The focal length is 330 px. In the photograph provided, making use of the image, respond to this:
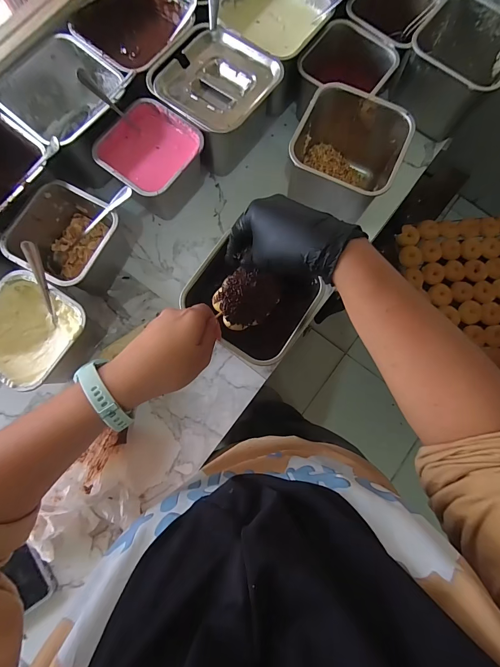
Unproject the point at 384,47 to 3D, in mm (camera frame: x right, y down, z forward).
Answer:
(190, -405, 463)

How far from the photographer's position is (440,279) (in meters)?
1.054

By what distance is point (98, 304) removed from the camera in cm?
48.0

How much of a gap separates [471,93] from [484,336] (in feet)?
2.578

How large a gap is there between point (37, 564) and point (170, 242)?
0.459 m

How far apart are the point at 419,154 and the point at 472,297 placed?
686mm

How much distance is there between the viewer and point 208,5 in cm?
42.9

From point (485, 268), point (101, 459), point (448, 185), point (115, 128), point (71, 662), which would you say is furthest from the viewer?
point (448, 185)

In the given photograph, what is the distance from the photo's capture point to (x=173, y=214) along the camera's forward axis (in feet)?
1.659

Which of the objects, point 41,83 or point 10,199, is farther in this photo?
point 41,83

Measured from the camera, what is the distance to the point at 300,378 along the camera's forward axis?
4.196ft

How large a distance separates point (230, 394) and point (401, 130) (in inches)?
16.81

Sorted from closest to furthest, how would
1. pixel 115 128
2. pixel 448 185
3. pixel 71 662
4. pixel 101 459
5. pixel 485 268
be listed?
pixel 71 662 < pixel 101 459 < pixel 115 128 < pixel 485 268 < pixel 448 185

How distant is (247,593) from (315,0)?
0.683 m

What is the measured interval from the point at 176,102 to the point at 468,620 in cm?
54.6

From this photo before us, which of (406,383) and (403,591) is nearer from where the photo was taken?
(403,591)

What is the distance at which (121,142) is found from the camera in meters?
0.444

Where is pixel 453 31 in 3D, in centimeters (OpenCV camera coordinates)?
(31.2, -46.3, 50.0)

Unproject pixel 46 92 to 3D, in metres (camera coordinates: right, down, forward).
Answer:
(-0.295, -0.348, 0.471)

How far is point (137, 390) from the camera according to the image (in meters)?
0.257

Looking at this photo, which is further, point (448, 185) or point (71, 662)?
point (448, 185)

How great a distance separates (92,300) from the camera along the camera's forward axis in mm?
478

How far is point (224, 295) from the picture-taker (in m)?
0.366
